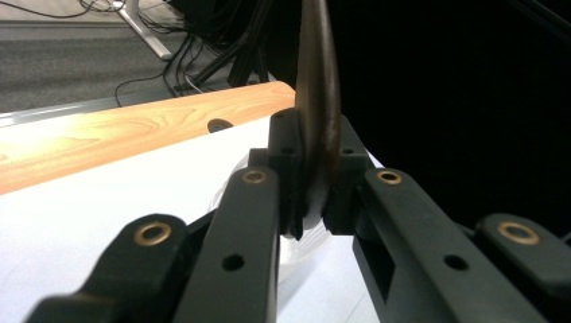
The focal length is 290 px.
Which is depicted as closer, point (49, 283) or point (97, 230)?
point (49, 283)

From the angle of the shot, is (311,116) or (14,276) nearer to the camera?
(311,116)

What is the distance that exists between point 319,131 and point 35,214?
0.982ft

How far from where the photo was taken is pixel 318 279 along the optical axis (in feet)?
1.149

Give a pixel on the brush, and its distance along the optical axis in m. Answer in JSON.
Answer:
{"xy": [317, 101], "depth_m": 0.078}

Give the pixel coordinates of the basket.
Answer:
(292, 252)

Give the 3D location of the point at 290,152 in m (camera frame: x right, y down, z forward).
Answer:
(0.001, -0.003, 0.092)

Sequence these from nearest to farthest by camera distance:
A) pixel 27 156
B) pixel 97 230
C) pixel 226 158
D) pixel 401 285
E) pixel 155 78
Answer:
1. pixel 401 285
2. pixel 97 230
3. pixel 27 156
4. pixel 226 158
5. pixel 155 78

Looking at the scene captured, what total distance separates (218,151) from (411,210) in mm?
367

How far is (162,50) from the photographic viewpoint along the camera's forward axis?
5.153ft

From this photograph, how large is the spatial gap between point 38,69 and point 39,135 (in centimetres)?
112.8

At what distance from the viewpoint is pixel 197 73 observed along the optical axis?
1623 mm

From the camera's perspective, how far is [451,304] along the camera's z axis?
46mm

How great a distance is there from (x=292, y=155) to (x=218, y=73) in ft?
5.717

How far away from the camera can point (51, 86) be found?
1.121m

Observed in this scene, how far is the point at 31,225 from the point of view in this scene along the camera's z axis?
0.828 ft

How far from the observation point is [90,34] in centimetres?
142.5

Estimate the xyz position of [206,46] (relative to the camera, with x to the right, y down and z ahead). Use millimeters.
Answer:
(-500, -731, 1845)

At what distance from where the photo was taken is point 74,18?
144.0cm
